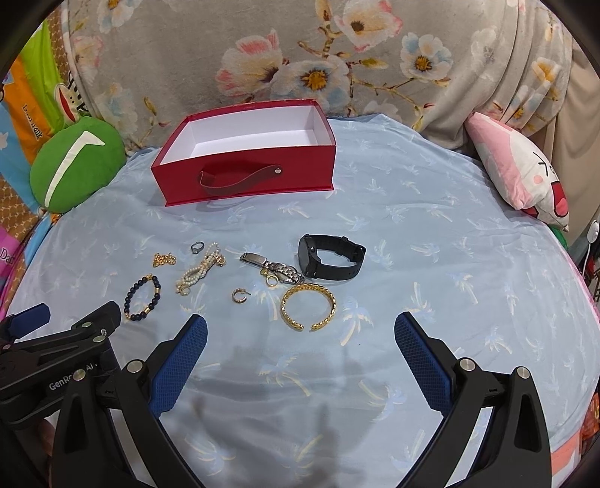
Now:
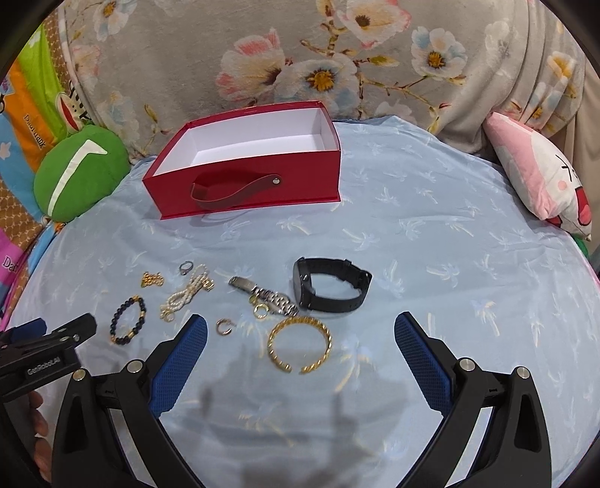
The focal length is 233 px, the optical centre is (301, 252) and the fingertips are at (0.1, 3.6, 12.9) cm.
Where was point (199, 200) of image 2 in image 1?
[207, 187]
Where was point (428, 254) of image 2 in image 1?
[412, 235]
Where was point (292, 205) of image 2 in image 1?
[290, 192]
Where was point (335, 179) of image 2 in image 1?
[330, 170]
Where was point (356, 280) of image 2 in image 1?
[352, 254]
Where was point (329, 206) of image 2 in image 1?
[323, 194]
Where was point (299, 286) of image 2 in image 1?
[306, 258]
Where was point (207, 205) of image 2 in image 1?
[214, 192]
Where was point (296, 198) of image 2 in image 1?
[295, 186]
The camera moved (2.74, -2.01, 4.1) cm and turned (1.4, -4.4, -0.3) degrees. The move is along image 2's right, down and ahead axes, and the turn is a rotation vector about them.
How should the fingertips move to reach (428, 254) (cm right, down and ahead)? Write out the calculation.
In image 1: (412, 235)
Lens distortion: too large to triangulate
Estimated depth ≈ 27.9 cm
Right of the camera ≈ 17.0 cm
Down from the camera ≈ 0.3 cm
From the fingertips = (right, down, depth) - fingertips = (17.0, 0.3, 27.9) - (0.1, 3.6, 12.9) = (16.9, -3.3, 15.0) cm
Between the fingers? no
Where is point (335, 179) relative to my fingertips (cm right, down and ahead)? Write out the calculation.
In image 1: (330, 170)
Lens distortion: small
With the camera's turn undone = (330, 170) rotated by (-1.4, 4.4, 0.3) degrees = (348, 176)
Disparity in x = 348 - 335 = 13 px
Pixels from centre = 348 - 301 = 47 px
Depth = (focal length · move right - pixels from centre · move ahead) / disparity = (233 · 2.74 - 47 · 4.1) / 13 = (638.42 - 192.7) / 13 = 445.72 / 13 = 34.3 cm
Right of the camera ≈ 5.2 cm
Down from the camera ≈ -11.2 cm
From the fingertips = (right, down, depth) - fingertips = (5.2, -11.2, 34.3) - (0.1, 3.6, 12.9) = (5.1, -14.8, 21.4) cm
Between the fingers? no
